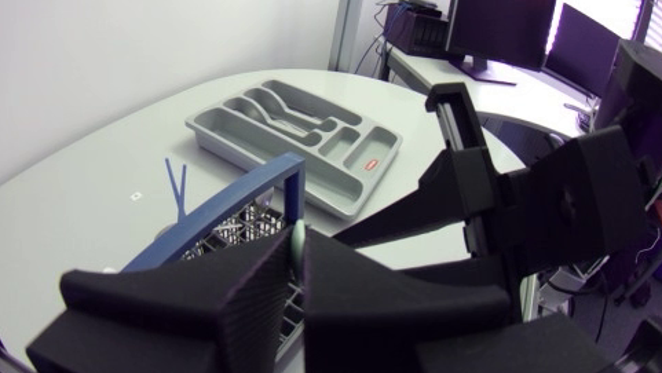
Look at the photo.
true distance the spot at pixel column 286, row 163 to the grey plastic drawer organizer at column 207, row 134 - 33.5 cm.
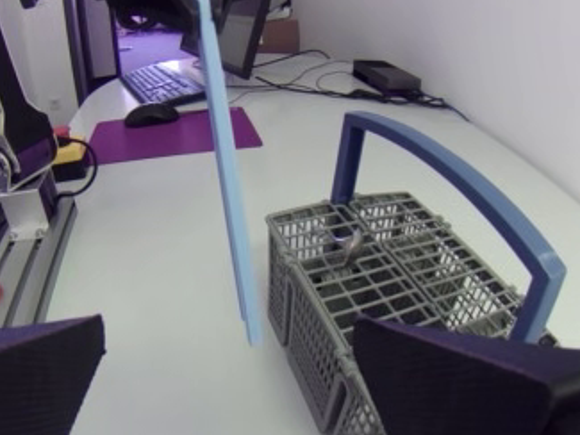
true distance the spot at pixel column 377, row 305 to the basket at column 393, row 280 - 2.6 cm.
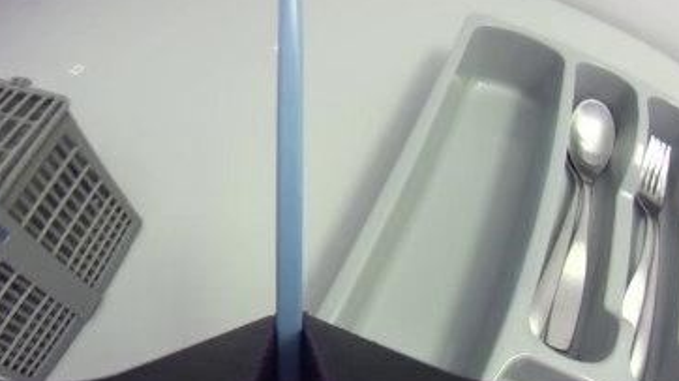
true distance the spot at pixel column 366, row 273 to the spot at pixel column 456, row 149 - 13.6 cm.
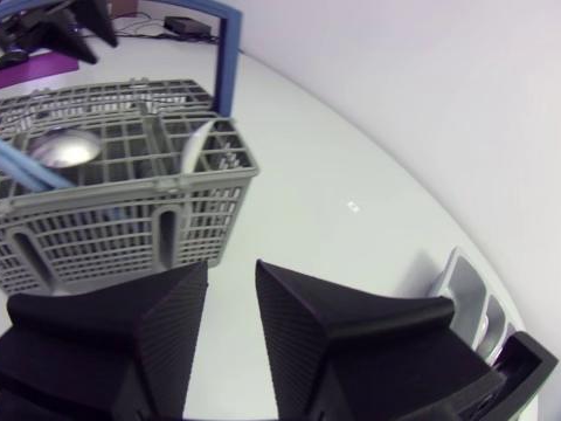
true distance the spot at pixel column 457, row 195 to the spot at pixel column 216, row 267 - 53.2 cm.
